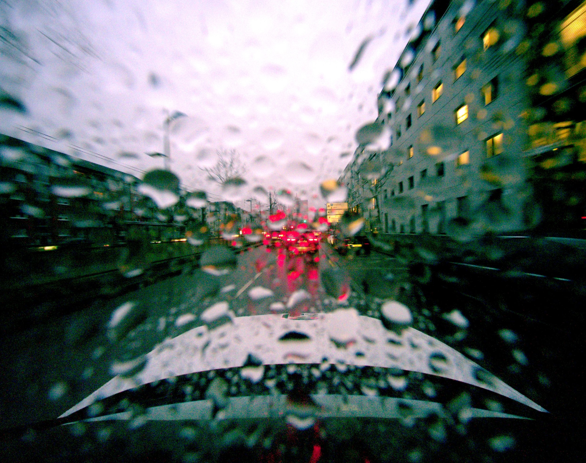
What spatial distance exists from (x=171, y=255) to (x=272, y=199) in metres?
32.2

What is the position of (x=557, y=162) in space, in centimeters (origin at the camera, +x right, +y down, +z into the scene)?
(1557, -401, 1311)

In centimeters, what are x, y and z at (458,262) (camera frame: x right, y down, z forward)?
(256, 50, 347)

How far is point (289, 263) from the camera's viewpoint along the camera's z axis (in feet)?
37.1

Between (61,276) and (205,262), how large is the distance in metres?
5.46

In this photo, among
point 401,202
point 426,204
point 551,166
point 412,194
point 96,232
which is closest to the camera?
point 551,166

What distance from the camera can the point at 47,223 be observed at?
34917 millimetres

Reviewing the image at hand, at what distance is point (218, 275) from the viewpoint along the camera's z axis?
771 centimetres

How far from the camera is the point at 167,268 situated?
8362 millimetres

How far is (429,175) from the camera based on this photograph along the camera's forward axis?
70.1ft

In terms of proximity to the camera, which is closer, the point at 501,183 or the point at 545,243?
the point at 545,243

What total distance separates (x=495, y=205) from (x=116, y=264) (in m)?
20.5

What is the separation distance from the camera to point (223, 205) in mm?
16926

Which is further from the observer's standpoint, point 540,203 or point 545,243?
point 540,203

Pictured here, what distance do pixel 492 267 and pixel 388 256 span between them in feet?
26.8

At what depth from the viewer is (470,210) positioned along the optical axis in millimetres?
16115

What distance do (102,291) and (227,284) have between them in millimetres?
2934

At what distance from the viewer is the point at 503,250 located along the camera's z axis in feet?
8.82

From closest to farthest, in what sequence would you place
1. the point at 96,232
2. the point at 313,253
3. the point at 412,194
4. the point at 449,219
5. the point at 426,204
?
the point at 313,253
the point at 449,219
the point at 426,204
the point at 412,194
the point at 96,232

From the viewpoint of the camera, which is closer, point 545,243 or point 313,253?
point 545,243

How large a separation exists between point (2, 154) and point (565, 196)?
23404mm

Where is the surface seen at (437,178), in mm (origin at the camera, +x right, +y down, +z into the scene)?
(12790, -4623, 19917)

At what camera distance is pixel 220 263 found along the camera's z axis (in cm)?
1043
